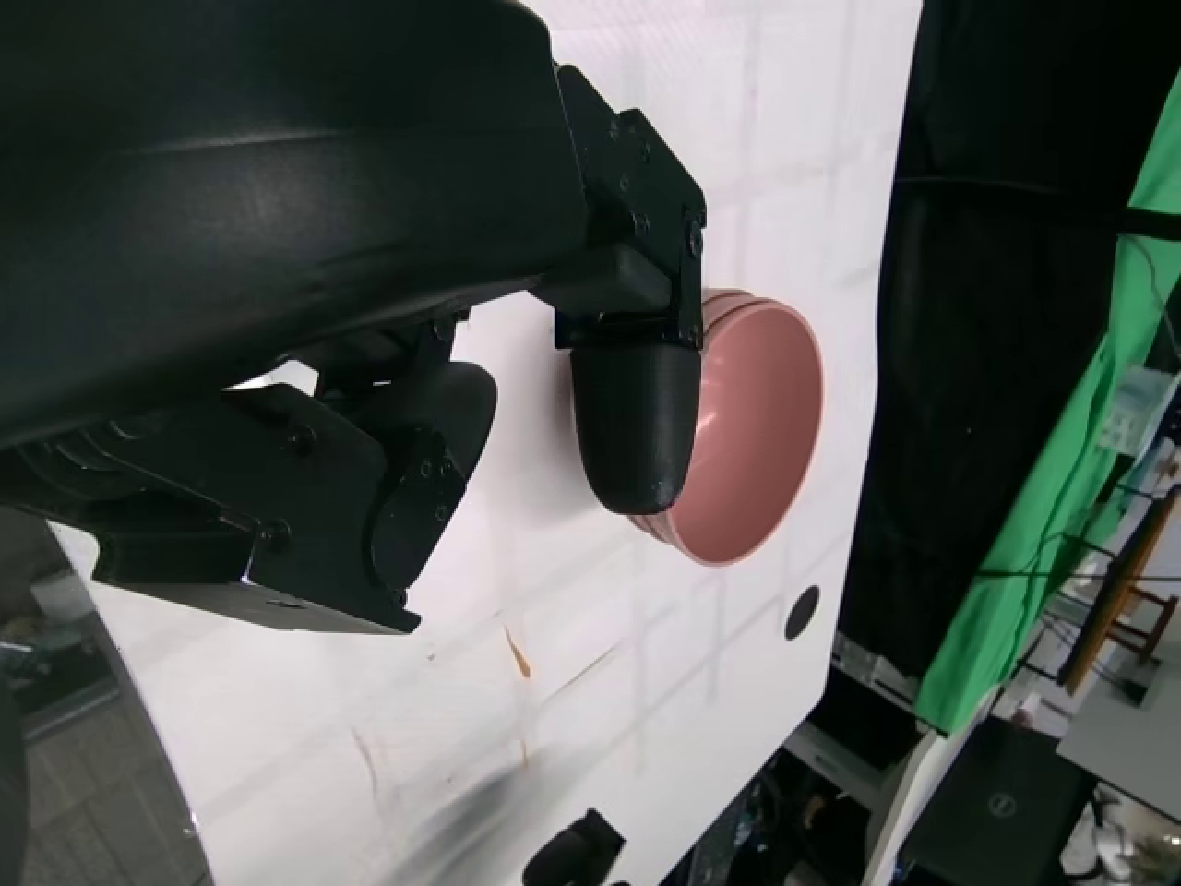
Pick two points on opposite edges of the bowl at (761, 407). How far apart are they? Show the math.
Real span: about 13.0 cm
Edges: (698, 562), (782, 304)
Span in pixels = sqrt((782 - 698)^2 + (562 - 304)^2) = 271 px
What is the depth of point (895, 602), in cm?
110.1
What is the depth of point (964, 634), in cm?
103.5
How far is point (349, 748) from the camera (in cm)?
33.3
